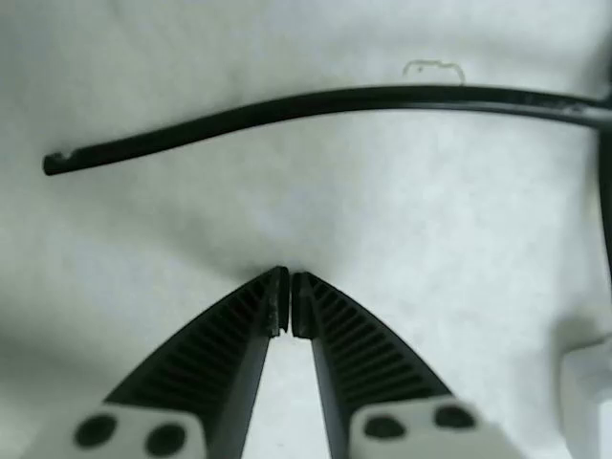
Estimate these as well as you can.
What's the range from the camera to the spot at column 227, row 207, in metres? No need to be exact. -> 0.11 m.
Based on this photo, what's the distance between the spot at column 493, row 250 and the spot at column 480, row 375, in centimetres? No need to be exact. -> 5 cm.
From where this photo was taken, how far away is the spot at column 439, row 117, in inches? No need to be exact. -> 4 in.
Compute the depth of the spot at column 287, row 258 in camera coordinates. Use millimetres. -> 118 mm.
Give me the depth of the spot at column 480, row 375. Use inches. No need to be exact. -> 5 in.
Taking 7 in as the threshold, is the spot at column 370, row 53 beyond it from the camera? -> No.
